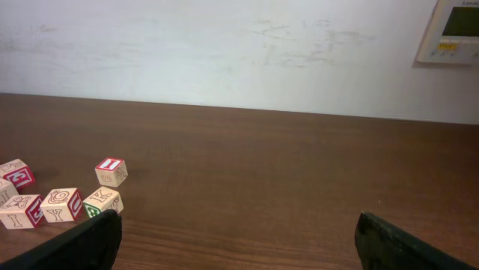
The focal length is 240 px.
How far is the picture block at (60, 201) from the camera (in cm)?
29.2
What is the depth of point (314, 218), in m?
0.32
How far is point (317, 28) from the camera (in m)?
0.52
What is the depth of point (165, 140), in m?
0.48
